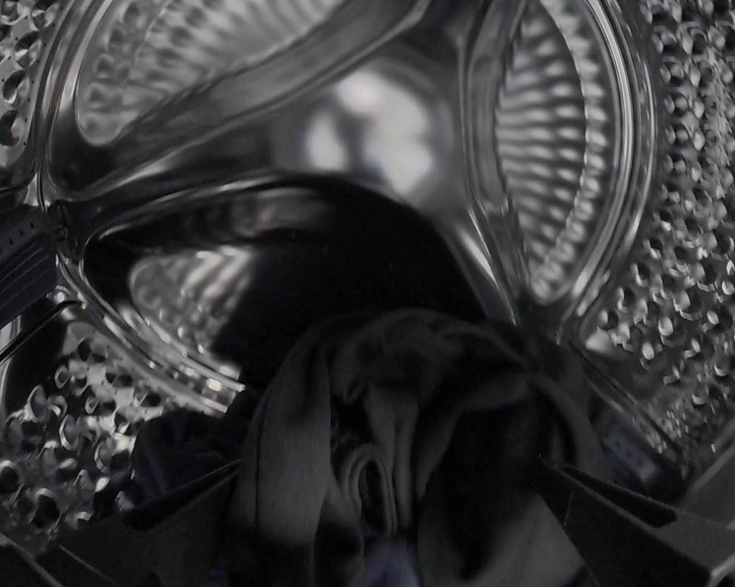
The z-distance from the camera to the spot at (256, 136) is 14.3 centimeters.
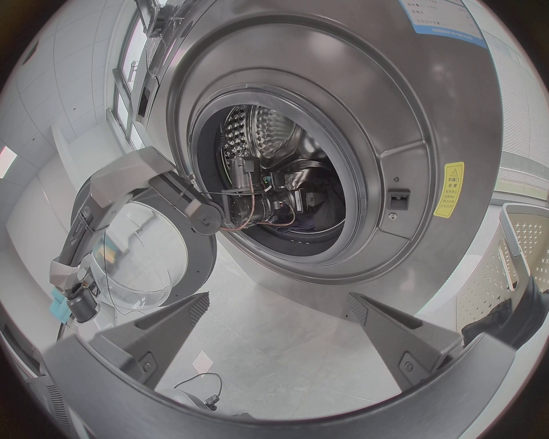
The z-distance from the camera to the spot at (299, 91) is 10.5 centimeters.
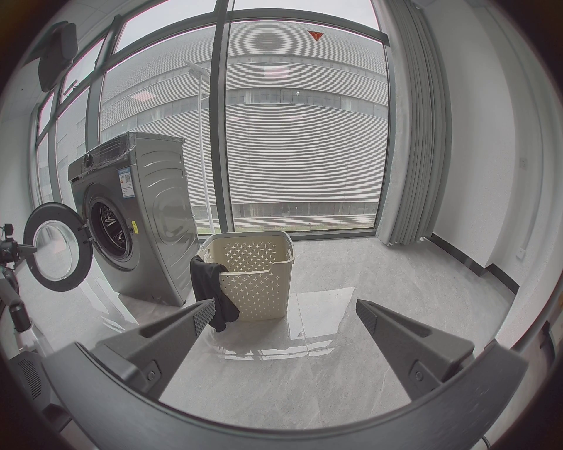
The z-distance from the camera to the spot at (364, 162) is 120.2 centimeters.
